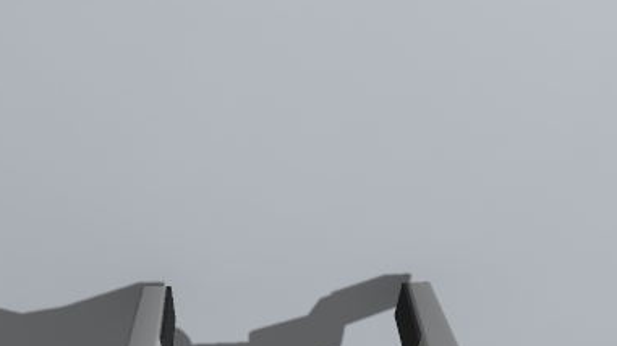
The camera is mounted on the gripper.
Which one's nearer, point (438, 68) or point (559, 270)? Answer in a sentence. In the depth comparison of point (438, 68) and point (559, 270), the closer one is point (438, 68).
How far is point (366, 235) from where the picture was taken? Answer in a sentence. Measured from the camera, point (366, 235) is 140 mm away.
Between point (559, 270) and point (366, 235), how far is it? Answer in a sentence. A string stretched from point (366, 235) to point (559, 270) would measure 55 mm.
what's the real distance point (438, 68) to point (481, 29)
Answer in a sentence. The Euclidean distance from point (438, 68) to point (481, 29) measures 10 mm.
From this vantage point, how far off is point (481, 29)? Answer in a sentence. The image puts point (481, 29) at a depth of 111 mm.
